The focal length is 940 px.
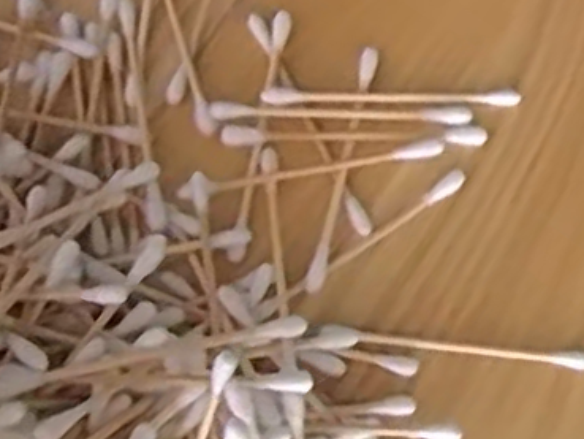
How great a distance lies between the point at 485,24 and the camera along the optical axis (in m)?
0.267

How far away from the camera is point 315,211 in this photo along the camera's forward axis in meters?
0.261

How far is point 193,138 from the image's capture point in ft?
0.878

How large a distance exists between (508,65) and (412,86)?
0.028 m

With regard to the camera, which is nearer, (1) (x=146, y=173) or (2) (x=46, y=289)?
(2) (x=46, y=289)

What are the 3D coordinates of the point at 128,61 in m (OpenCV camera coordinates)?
(-0.047, -0.045, 0.272)

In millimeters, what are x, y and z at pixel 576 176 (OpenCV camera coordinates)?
(79, -12, 257)

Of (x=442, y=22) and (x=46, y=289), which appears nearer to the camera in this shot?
(x=46, y=289)

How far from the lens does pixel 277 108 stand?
0.260 m

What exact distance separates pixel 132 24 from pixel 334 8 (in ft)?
0.191

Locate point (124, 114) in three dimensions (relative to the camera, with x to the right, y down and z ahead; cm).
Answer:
(-4.7, -2.9, 26.6)

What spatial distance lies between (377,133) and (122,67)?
0.075 metres

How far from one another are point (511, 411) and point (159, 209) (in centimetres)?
10.8

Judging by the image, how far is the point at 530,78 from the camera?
26.2 centimetres

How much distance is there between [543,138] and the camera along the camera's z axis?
259 mm

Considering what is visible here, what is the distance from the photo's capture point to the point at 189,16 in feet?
0.902

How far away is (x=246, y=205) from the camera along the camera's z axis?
0.258 meters

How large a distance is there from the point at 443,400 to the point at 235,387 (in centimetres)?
6.8

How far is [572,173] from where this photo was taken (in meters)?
0.257

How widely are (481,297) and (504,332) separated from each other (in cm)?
1.1

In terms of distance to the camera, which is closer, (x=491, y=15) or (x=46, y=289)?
(x=46, y=289)
